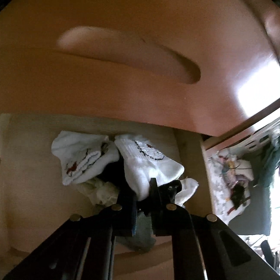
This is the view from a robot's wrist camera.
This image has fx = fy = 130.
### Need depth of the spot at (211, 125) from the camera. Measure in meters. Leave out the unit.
0.160

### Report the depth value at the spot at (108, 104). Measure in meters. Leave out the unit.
0.108

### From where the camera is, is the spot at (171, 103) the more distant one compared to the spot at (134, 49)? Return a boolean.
true

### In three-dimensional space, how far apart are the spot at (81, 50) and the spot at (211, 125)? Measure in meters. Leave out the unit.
0.168

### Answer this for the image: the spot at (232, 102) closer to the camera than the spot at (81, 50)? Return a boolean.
false

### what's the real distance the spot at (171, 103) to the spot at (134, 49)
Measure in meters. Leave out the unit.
0.062

